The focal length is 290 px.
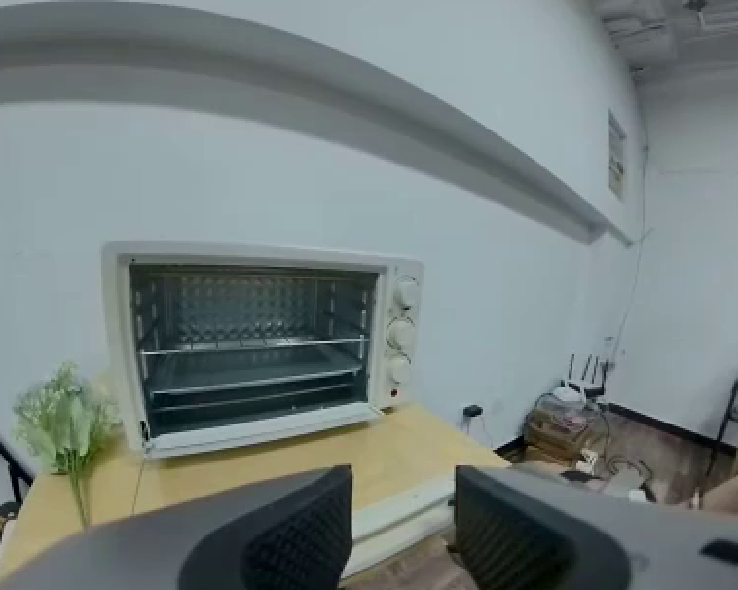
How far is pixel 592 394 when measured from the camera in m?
1.455

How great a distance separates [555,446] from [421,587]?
109.0 centimetres

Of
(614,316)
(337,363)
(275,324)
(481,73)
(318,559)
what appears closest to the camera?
(318,559)

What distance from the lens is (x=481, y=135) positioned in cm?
93.4

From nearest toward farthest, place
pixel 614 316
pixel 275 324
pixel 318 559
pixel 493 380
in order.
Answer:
pixel 318 559, pixel 275 324, pixel 493 380, pixel 614 316

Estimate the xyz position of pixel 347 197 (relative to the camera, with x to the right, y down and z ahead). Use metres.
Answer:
(-0.066, -0.287, 0.857)

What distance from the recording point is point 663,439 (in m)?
1.470

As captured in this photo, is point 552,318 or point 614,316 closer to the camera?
point 552,318

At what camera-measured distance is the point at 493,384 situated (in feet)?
4.355

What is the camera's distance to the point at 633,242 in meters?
1.880

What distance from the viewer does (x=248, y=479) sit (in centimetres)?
31.5

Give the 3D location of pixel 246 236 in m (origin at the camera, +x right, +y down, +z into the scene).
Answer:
(-0.313, -0.150, 0.735)

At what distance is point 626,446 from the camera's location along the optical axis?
1.458 metres

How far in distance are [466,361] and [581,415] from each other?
2.938 feet

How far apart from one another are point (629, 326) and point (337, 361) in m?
2.669

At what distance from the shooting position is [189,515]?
0.066 m

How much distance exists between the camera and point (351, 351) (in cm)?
52.5

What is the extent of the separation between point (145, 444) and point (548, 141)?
5.133ft

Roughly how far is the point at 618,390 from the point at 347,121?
9.273ft

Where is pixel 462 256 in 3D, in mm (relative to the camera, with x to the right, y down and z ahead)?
(363, -157, 1112)

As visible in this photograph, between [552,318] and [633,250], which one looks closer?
[552,318]

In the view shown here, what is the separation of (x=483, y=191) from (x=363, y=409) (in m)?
1.032

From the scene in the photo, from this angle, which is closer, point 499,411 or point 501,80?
point 501,80
